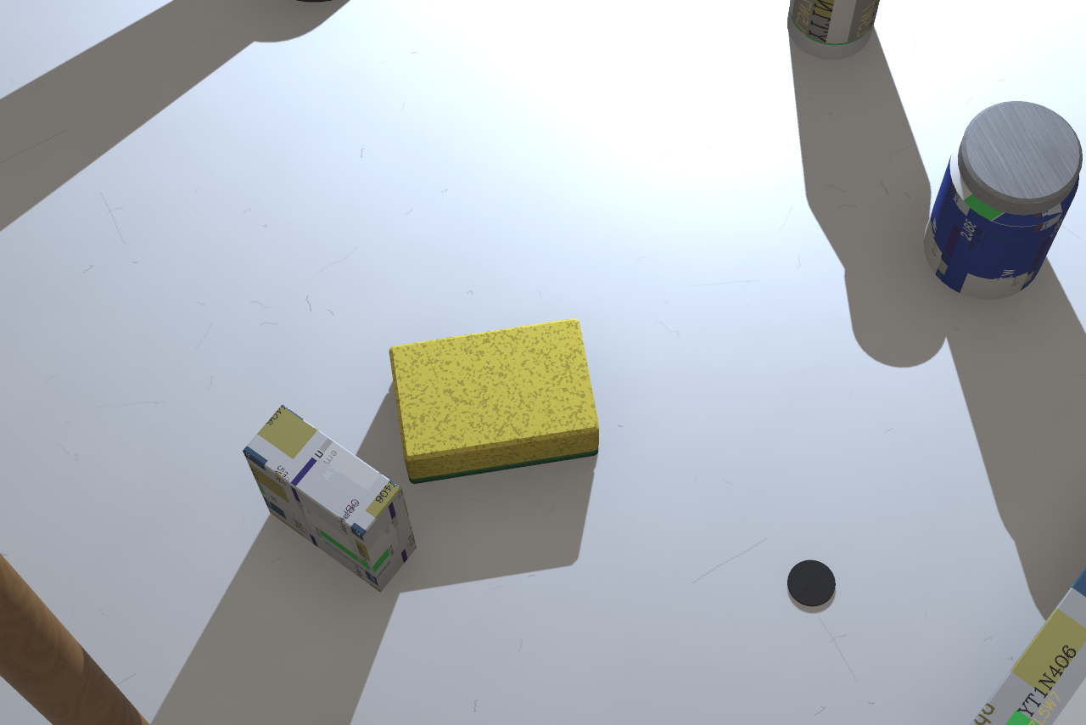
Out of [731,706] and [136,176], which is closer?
[731,706]

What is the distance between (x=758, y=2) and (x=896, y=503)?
31.9 cm

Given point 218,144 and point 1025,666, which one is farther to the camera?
point 218,144

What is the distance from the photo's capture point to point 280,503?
935 mm

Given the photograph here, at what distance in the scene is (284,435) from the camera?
89.6 cm

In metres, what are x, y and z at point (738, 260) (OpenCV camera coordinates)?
(0.108, -0.056, 1.029)

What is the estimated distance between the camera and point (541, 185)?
1052 mm

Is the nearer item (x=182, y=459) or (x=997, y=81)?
(x=182, y=459)

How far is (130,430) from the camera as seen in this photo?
3.260ft

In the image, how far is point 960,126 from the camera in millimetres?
1062

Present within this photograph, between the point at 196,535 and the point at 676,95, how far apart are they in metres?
0.37

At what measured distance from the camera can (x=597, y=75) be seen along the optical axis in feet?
3.55

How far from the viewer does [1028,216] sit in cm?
93.3

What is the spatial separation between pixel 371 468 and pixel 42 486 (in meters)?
0.20

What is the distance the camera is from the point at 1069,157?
928mm

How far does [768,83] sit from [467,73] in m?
0.17

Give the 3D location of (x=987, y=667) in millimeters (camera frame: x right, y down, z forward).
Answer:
(222, 152, 930)

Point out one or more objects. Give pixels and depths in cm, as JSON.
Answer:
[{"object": "coin", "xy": [811, 583], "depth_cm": 94.8}, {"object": "jar", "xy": [1003, 199], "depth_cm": 92.1}]
